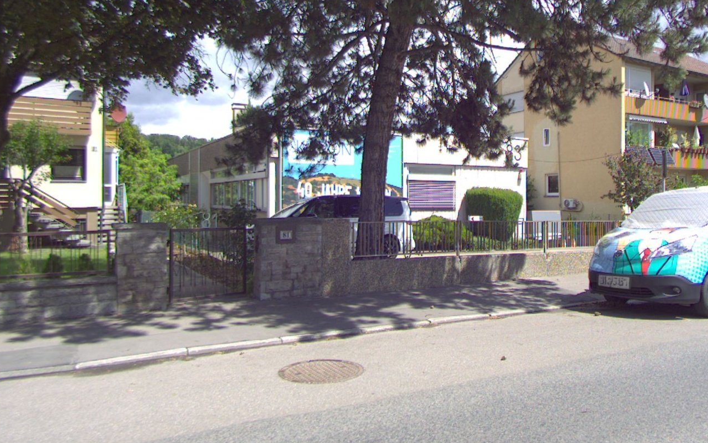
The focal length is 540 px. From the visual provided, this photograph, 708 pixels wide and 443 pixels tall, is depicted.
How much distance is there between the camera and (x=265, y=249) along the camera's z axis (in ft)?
26.8

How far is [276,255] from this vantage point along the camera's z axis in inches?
325

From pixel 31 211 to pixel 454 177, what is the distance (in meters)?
15.8

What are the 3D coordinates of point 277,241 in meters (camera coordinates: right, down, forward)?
(-1.13, 0.27, 8.26)

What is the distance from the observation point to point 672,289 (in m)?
7.02

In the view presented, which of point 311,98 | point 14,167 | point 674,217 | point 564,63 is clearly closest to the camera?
point 674,217

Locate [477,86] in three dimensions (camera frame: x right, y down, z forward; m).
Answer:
(2.70, -2.83, 11.56)

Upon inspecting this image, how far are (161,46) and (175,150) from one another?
94.2ft

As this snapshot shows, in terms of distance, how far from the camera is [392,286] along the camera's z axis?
9121 millimetres

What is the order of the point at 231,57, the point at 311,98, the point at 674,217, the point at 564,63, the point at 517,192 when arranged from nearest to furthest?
the point at 674,217 → the point at 564,63 → the point at 231,57 → the point at 311,98 → the point at 517,192

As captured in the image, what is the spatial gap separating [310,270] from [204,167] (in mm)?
22507

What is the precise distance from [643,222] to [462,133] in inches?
235

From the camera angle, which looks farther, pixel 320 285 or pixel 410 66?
pixel 410 66

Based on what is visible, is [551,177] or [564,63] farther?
[551,177]

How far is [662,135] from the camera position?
100 feet

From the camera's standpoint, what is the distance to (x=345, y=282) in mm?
8796

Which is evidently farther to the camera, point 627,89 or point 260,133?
point 627,89

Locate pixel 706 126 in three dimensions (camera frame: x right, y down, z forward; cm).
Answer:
(2264, -579, 3309)

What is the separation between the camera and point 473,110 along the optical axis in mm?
12569

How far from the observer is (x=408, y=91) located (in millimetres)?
13352

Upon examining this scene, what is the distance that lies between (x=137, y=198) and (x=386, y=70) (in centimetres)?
2498

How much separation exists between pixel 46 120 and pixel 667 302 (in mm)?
17410

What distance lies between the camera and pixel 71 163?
20194 mm
